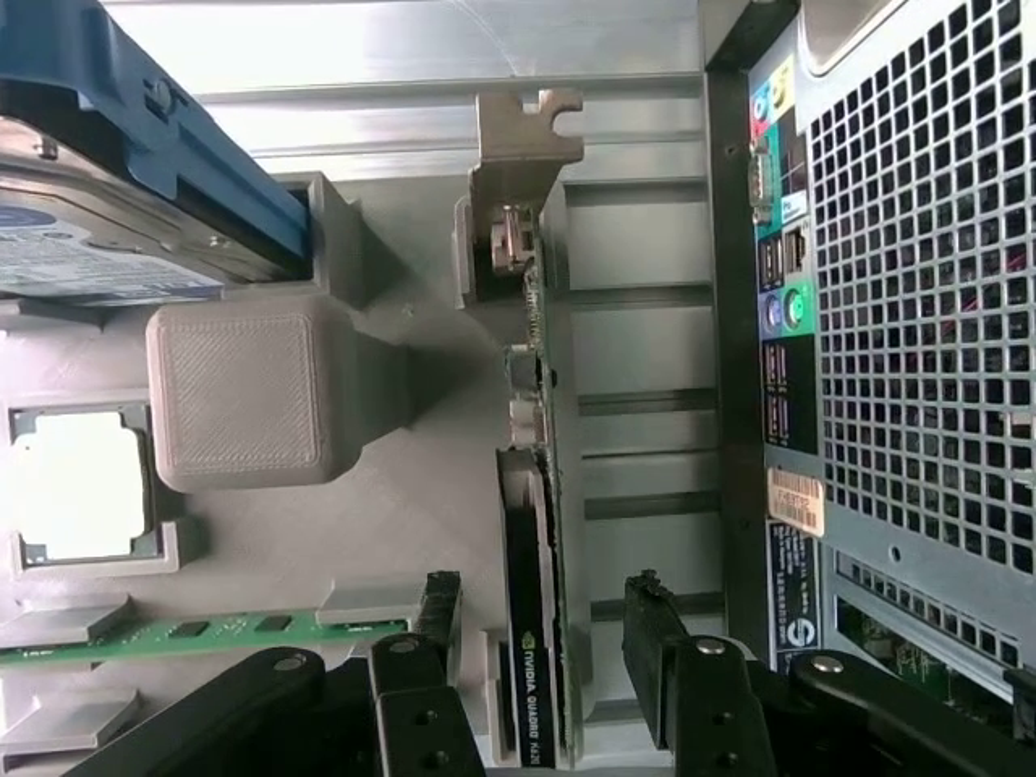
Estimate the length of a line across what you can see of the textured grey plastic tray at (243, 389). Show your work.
Actual span ≈ 2.9 cm
Opposite edges: (273, 295), (287, 486)
Span in the image = √((287 − 273)² + (486 − 295)²) = 192 px
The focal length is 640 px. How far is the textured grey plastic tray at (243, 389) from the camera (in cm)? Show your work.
Depth = focal length × actual span / span in the image = 640 × 2.9 / 192 = 9.7 cm
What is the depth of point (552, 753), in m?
0.164
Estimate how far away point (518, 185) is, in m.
0.132
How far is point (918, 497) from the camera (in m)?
0.151
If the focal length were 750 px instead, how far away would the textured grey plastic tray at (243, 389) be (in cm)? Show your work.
Depth = focal length × actual span / span in the image = 750 × 2.9 / 192 = 11.3 cm
